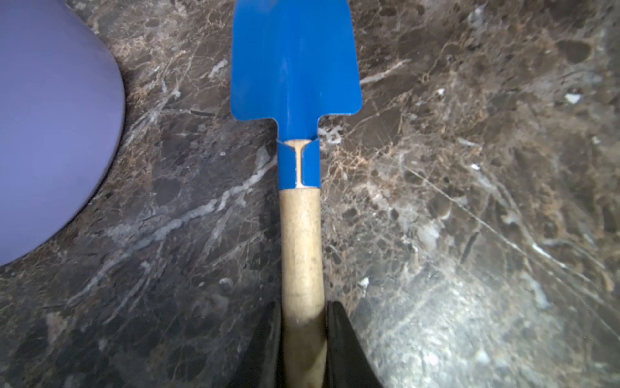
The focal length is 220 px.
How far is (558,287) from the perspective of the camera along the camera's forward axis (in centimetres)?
10.0

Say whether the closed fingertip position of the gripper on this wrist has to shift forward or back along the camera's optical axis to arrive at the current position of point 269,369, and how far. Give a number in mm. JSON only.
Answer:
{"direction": "back", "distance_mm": 37}

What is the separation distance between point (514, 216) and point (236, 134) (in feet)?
0.507

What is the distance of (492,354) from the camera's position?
0.097m

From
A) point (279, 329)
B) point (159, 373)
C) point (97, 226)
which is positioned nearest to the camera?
point (279, 329)

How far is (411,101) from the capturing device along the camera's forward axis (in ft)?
0.419

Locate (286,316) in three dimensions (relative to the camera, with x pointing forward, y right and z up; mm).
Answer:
(83, -7, -46)

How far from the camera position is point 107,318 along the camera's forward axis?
0.374 ft

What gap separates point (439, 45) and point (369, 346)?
6.48 inches

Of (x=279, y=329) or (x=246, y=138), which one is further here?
(x=246, y=138)

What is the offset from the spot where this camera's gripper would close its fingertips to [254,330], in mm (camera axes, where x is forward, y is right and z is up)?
(12, -25, -15)

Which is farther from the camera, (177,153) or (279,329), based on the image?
(177,153)

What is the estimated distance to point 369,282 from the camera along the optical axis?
10.7 cm

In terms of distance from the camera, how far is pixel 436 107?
12.6 centimetres

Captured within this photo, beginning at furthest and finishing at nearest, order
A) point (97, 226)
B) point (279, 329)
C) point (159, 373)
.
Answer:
1. point (97, 226)
2. point (159, 373)
3. point (279, 329)

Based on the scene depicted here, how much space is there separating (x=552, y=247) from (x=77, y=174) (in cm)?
23.9

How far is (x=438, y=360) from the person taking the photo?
0.098 m

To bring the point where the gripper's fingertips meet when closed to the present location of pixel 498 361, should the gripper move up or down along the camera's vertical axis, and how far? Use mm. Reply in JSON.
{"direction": "down", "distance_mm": 21}

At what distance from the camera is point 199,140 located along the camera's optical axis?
13.3cm

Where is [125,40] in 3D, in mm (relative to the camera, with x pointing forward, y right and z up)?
(157, -130, 100)

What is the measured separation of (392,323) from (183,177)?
13.3 cm

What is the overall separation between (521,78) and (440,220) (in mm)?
94

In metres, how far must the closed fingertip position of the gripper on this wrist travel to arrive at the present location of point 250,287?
0.032

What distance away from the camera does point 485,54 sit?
13.1cm

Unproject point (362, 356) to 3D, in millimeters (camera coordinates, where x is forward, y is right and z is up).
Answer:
(62, 17, -45)

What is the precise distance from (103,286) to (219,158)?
8.9 centimetres

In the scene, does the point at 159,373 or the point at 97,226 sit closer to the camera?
the point at 159,373
